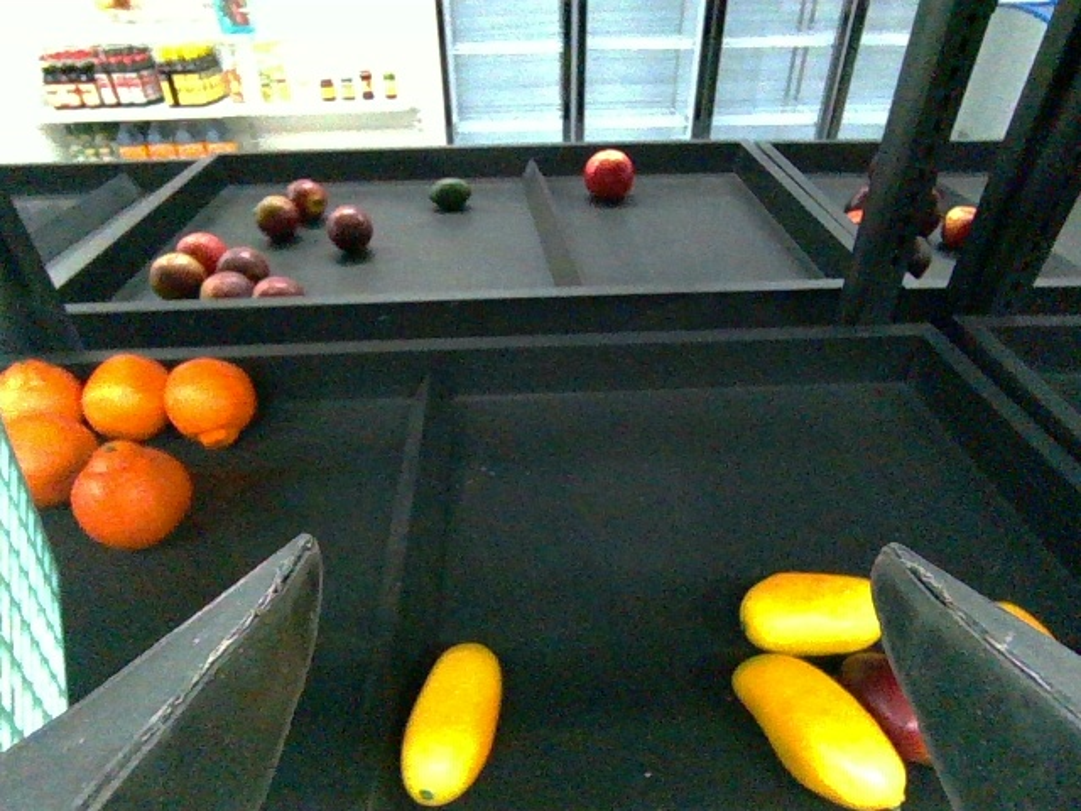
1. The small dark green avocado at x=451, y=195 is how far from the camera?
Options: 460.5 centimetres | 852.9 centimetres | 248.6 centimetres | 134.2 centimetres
134.2 centimetres
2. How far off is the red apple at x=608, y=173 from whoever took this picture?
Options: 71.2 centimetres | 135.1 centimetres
135.1 centimetres
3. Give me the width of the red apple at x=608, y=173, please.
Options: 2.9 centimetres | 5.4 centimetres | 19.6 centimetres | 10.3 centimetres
10.3 centimetres
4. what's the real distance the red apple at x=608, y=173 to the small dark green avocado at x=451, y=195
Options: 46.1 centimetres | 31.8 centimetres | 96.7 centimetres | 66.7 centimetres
31.8 centimetres
